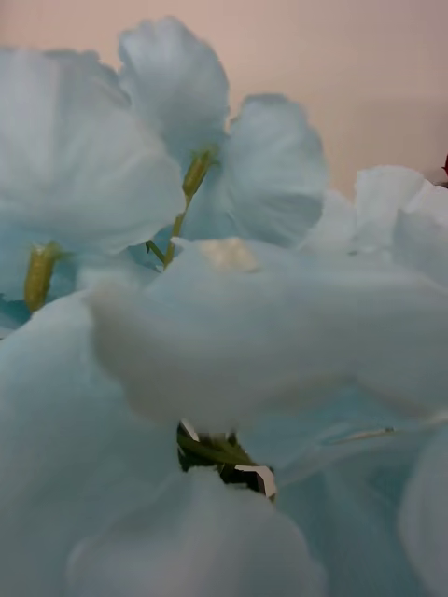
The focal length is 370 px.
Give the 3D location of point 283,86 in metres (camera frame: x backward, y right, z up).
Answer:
(-0.233, 0.039, 0.137)

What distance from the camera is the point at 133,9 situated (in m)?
0.238

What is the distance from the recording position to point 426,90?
0.758 ft

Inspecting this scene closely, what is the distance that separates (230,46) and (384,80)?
102mm

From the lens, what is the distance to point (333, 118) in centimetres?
23.1

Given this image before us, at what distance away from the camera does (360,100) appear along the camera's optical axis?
232mm

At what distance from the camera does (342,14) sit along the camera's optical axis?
0.771 feet

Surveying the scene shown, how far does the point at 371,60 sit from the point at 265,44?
0.069 metres

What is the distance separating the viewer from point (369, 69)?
0.233 meters

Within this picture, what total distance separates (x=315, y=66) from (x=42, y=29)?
0.591 feet

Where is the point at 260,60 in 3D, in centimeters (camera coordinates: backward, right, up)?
(-23.4, 2.5, 15.4)

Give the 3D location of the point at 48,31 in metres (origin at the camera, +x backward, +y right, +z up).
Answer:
(-0.238, -0.114, 0.176)

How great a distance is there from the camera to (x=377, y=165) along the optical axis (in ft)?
0.752

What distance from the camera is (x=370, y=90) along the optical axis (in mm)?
232

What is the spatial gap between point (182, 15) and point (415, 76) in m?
0.156

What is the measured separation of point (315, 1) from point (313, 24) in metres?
0.016

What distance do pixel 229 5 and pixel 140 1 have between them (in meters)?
0.058

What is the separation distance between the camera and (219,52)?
0.235 m
